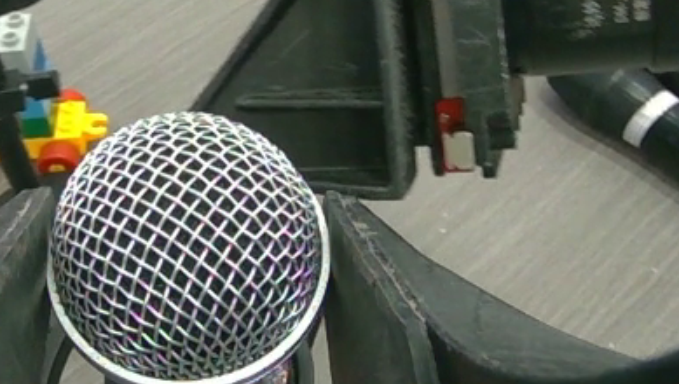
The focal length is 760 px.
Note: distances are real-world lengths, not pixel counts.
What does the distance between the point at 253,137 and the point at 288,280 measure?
27 millimetres

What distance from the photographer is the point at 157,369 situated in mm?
120

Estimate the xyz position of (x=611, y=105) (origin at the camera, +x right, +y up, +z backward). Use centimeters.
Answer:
(16.0, 5.3, -48.6)

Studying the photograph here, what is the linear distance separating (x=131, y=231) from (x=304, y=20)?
9.2 centimetres

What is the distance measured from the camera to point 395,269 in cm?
10.1

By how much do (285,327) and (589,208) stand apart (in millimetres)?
417

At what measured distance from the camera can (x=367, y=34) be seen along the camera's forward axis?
18.7 centimetres

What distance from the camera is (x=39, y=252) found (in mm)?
115

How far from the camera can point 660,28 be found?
180 millimetres

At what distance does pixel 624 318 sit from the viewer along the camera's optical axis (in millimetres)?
430

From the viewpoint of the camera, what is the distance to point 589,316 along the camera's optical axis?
0.430m

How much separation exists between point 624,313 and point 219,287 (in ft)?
1.185

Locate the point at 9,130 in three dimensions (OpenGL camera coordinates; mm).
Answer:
(-153, 28, -329)

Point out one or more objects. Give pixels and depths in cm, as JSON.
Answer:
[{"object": "microphone", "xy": [185, 257], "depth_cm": 11.2}]

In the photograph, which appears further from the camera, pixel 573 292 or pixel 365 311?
pixel 573 292

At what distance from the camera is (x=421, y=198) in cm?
47.1

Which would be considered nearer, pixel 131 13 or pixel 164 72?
pixel 164 72

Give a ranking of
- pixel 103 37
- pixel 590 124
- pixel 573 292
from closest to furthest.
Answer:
1. pixel 573 292
2. pixel 590 124
3. pixel 103 37
